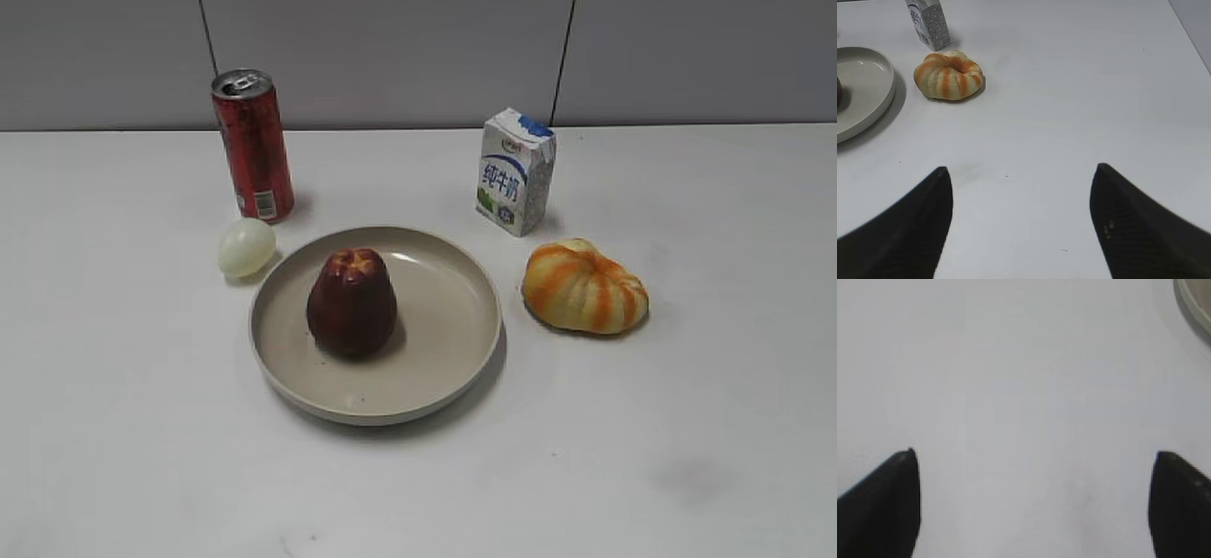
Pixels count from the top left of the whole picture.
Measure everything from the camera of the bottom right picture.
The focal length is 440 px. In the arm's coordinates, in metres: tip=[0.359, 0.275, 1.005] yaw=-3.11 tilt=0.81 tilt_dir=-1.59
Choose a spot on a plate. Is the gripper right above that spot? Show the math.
Plate: pixel (1205, 298)
Where the gripper would land: (1012, 550)
Gap right in the image ≈ 0.182 m
Gap up in the image ≈ 0.227 m
Image right, in the arm's axes = (cos(yaw), sin(yaw)) = (cos(-3.11), sin(-3.11)) = (-1.000, -0.032)
Image up, in the arm's axes = (-sin(yaw), cos(yaw)) = (0.032, -1.000)
Move = gap right × image right + gap up × image up = 0.182 × (-1.000, -0.032) + 0.227 × (0.032, -1.000) = (-0.175, -0.233) m
Goal = tip + move = (0.359, 0.275) + (-0.175, -0.233) = (0.184, 0.042) m
Length of the move = √((-0.175)² + (-0.233)²) = 0.291 m
Lined up (within 0.02 m)? 0.291 ≥ 0.02, so no
